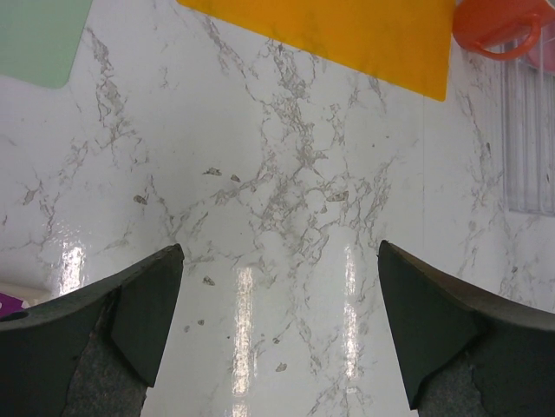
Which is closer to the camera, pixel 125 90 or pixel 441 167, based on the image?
pixel 125 90

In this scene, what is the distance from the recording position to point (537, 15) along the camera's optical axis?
13.40 inches

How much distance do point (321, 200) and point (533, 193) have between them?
1.105ft

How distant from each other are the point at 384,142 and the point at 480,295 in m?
0.298

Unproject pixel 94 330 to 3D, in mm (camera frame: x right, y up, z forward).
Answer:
(-45, -29, 81)

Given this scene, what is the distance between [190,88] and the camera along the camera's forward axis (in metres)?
0.285

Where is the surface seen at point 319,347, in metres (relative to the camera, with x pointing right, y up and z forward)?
(0.035, -0.129, 0.318)

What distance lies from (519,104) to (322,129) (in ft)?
1.051

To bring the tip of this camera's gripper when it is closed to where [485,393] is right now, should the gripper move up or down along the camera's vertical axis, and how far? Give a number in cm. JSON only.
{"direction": "down", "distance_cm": 2.1}

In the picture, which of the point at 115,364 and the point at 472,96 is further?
the point at 472,96

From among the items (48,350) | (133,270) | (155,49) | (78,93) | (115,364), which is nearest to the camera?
(48,350)

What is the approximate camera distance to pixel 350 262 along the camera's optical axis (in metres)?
0.338

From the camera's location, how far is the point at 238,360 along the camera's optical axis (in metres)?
0.287

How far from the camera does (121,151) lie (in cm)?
26.1

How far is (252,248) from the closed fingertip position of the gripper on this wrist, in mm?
152

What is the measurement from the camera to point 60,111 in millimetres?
246

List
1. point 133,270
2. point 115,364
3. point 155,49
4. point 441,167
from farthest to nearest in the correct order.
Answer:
point 441,167 → point 155,49 → point 133,270 → point 115,364

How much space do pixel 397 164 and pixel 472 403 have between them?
0.317 metres

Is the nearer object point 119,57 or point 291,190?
point 119,57

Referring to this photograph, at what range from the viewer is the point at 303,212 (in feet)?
1.052

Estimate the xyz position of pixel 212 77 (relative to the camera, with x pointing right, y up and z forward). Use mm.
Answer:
(-61, 114, 293)

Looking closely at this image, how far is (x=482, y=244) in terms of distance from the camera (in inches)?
16.37

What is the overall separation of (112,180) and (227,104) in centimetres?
11.4

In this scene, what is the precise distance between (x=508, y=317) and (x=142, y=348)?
0.332 ft

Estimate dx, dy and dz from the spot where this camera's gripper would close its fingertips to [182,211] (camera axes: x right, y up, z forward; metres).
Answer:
(-0.080, 0.017, 0.128)

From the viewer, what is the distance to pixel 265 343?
0.977 ft

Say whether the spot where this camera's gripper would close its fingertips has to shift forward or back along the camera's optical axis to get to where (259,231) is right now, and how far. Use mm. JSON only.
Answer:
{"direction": "forward", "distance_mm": 153}
